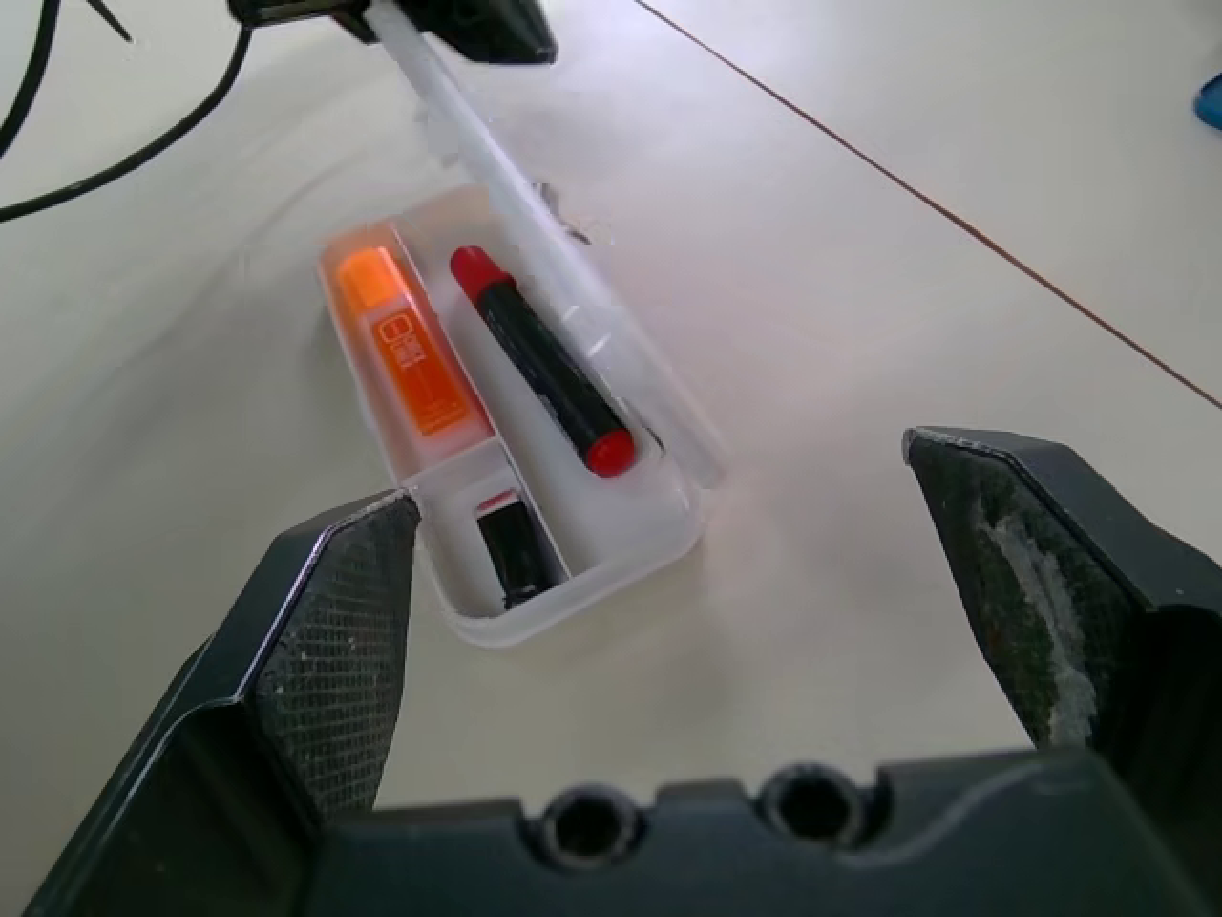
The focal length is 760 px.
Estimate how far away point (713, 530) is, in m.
0.244
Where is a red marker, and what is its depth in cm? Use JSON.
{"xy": [604, 444], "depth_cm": 23.8}
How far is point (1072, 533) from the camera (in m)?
0.066
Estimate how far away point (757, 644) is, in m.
0.220
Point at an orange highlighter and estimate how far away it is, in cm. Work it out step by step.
Position in the image: (426, 383)
Opposite edges: (378, 366), (443, 334)
Apparent size = √((443 - 378)² + (366 - 334)²) = 72 px
Physical size ≈ 2.6 cm
Depth = focal length · physical size / apparent size = 760 · 2.6 / 72 = 27.4 cm
